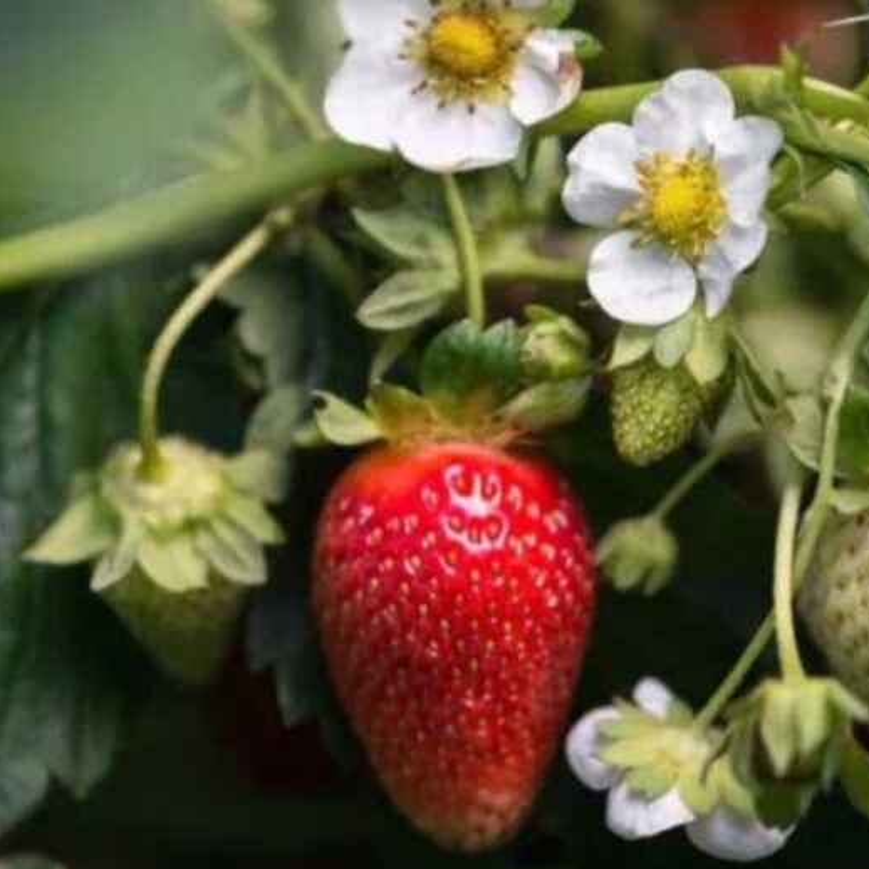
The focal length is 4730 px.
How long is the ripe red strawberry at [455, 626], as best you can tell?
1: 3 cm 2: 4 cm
2
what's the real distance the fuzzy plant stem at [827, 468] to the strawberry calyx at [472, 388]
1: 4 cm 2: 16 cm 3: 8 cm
1
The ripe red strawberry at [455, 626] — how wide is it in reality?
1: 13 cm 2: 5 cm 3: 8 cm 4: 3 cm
4
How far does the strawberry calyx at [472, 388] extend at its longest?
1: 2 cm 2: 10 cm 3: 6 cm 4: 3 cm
4
